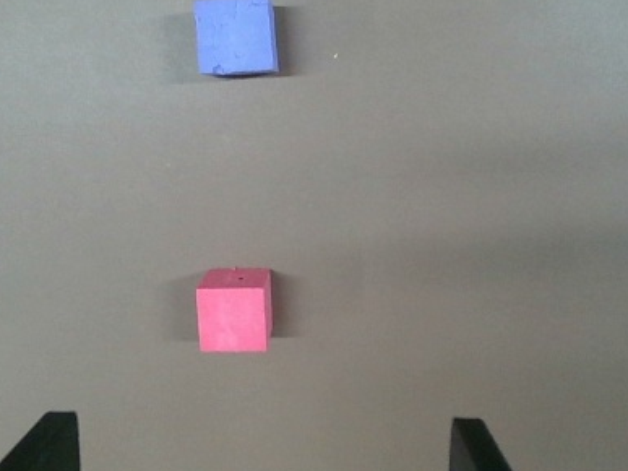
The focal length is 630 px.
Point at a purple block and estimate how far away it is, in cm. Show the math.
Position in the image: (232, 25)
Edge pixels: (196, 39), (274, 33)
Size in pixels = sqrt((274 - 196)^2 + (39 - 33)^2) = 78 px
Actual size: about 6.3 cm
Depth = focal length * actual size / size in pixels = 630 * 6.3 / 78 = 50.9 cm
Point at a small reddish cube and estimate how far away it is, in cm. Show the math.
Position in the image: (232, 296)
Edge pixels: (234, 268), (234, 351)
Size in pixels = 351 - 268 = 83 px
Actual size: about 7.8 cm
Depth = focal length * actual size / size in pixels = 630 * 7.8 / 83 = 59.2 cm
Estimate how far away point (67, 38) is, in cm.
56.6
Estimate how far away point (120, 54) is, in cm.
56.8
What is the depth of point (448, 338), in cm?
61.0
